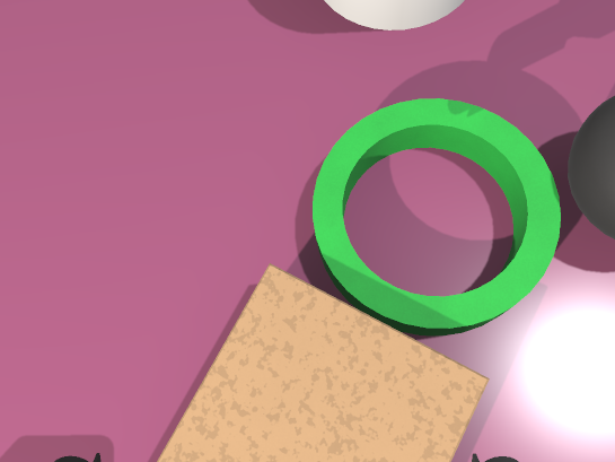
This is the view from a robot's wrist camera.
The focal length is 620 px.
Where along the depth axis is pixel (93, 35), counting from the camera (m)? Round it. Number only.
0.33

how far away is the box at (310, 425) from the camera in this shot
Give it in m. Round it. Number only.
0.23

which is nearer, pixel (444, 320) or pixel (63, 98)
pixel (444, 320)

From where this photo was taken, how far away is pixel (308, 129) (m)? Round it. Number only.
0.30

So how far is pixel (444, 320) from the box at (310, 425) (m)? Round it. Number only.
0.07

